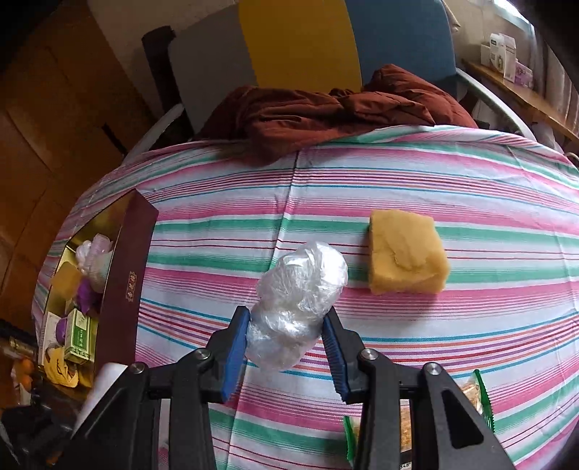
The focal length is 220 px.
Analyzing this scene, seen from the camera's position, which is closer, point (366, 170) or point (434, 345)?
point (434, 345)

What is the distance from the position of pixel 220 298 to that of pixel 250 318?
0.087m

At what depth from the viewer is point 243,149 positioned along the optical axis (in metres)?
0.302

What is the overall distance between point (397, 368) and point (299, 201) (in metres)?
0.180

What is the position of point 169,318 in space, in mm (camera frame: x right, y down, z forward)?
(-117, 72, 196)

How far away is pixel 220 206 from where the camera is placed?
253 mm

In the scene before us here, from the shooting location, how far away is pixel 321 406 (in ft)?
0.408

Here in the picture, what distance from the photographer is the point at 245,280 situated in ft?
0.632

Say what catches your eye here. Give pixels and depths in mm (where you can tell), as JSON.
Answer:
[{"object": "crumpled clear plastic bag", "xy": [299, 300]}, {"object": "yellow sponge", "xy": [405, 253], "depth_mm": 140}, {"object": "rust-brown blanket", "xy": [326, 112], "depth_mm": 250}]

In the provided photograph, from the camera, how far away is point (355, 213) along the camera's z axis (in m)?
0.193

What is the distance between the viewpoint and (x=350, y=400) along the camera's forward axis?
0.062 meters

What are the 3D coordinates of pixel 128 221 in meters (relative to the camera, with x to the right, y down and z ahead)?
(-0.195, -0.033, 0.225)

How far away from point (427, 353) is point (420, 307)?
0.115 feet

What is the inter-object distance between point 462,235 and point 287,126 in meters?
0.229

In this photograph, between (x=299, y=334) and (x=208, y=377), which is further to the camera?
(x=299, y=334)

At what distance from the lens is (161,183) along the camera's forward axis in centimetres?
34.1

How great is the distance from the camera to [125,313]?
19.2 centimetres
